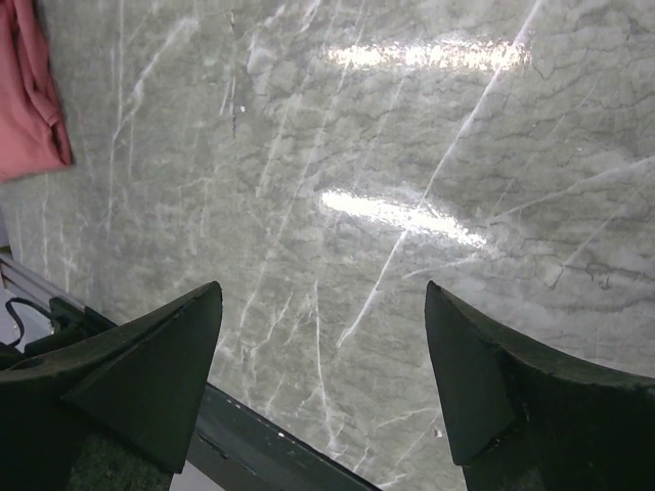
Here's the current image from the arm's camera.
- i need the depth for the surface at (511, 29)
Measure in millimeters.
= 172
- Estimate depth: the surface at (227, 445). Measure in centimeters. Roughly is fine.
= 39
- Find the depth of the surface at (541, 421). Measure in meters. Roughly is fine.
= 0.06
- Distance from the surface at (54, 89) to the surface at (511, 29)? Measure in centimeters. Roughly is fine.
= 44
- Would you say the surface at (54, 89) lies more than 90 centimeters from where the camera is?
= nope
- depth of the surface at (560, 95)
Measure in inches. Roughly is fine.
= 7
